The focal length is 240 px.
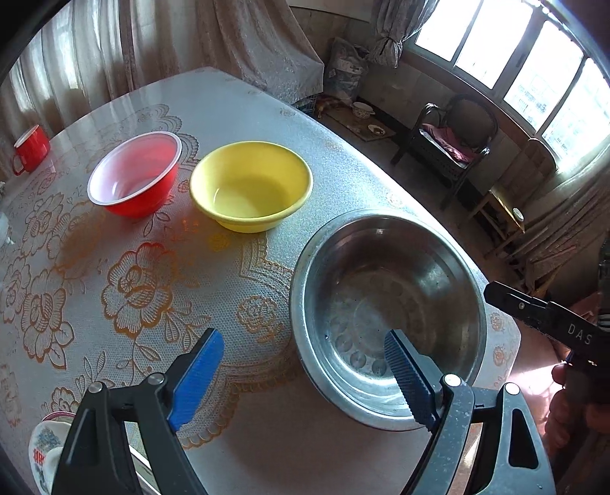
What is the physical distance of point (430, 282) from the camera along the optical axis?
20.5 cm

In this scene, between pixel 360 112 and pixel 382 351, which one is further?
pixel 360 112

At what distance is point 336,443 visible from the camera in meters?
0.147

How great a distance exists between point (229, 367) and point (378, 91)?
249.9cm

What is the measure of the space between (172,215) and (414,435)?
1.071 ft

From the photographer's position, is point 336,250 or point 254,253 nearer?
point 336,250

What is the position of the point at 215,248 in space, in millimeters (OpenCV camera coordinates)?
(-82, -16, 209)

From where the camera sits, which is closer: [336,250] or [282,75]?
[336,250]

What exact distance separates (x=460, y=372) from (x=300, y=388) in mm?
136

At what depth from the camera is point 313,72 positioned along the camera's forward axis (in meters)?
1.353

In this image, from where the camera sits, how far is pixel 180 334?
168mm

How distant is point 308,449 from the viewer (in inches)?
5.61

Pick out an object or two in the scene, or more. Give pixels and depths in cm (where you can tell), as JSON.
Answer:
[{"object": "large steel bowl", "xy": [385, 305], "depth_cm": 20.9}, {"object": "red mug", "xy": [31, 149]}, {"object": "yellow bowl", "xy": [252, 185], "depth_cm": 24.6}, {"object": "red bowl", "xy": [135, 173], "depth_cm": 21.7}]

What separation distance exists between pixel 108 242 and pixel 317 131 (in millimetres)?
333

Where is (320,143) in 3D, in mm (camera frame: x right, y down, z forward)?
(26, -180, 314)

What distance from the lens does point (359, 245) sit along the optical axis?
0.199m

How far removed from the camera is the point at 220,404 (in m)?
0.149

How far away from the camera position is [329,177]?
0.280m
